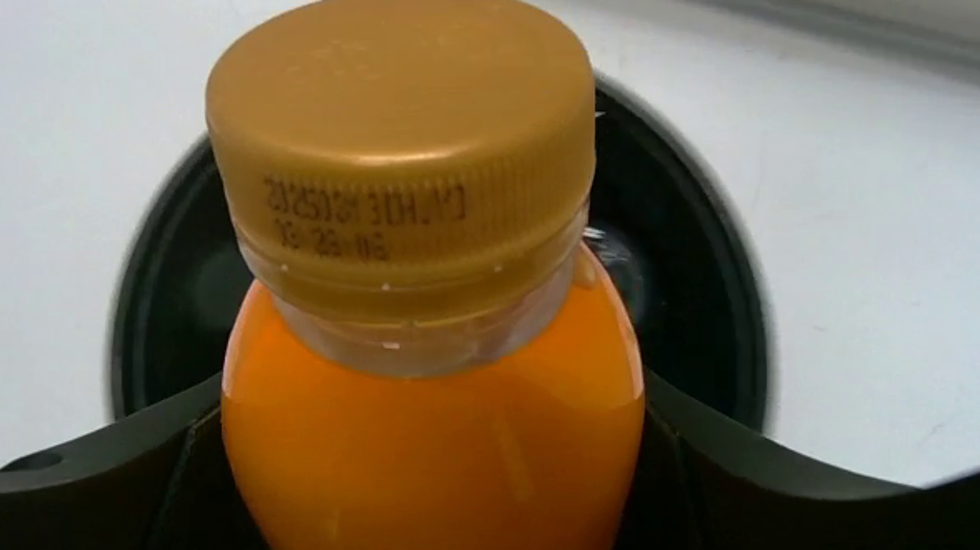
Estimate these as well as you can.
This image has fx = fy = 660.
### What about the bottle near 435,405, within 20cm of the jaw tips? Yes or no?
yes

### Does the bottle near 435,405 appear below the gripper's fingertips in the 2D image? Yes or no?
yes

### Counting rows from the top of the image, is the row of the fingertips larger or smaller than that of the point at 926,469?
smaller

